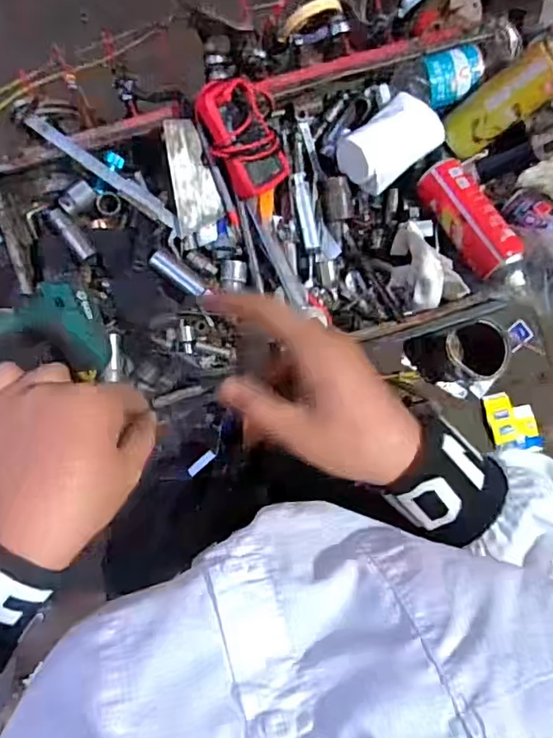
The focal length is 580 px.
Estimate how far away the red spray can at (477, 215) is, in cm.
73.6
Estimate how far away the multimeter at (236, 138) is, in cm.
72.7
